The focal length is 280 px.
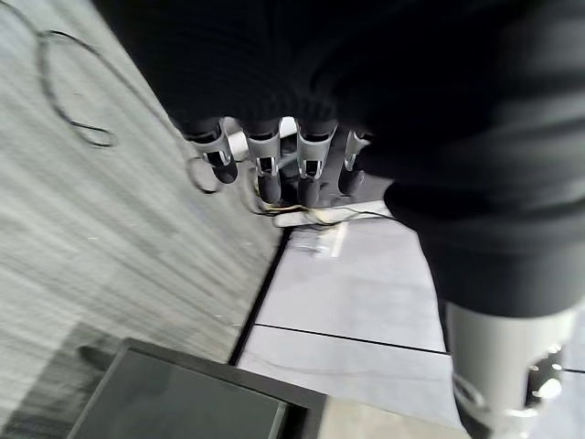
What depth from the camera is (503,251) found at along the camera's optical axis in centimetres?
6.1

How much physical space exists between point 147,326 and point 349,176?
2.567 ft

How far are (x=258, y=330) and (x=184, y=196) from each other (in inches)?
18.11

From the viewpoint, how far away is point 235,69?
2.58 inches

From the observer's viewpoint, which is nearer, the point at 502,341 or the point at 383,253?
the point at 502,341

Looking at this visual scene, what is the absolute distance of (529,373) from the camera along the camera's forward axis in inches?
3.12

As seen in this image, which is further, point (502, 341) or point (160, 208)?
point (160, 208)

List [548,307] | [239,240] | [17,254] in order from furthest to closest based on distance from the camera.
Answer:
[239,240], [17,254], [548,307]

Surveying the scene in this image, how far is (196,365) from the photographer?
0.364m

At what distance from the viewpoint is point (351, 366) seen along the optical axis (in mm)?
706

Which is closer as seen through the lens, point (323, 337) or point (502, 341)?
point (502, 341)

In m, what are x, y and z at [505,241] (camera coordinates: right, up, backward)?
(0.043, -0.001, -0.059)

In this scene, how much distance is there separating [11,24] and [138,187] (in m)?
0.372

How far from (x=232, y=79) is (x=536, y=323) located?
93mm

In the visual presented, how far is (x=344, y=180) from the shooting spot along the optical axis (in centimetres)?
16.8

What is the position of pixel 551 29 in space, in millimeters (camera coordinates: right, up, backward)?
(34, 28, -37)

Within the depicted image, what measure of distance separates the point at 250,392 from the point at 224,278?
68.3cm

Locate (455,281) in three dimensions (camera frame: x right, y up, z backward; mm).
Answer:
(40, -12, -73)

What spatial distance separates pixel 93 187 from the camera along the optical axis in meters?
0.647

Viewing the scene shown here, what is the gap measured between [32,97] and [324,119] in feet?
2.470

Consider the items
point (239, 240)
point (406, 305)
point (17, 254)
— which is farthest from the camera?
point (239, 240)

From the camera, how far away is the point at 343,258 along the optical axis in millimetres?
907

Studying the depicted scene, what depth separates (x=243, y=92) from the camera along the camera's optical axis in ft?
0.237
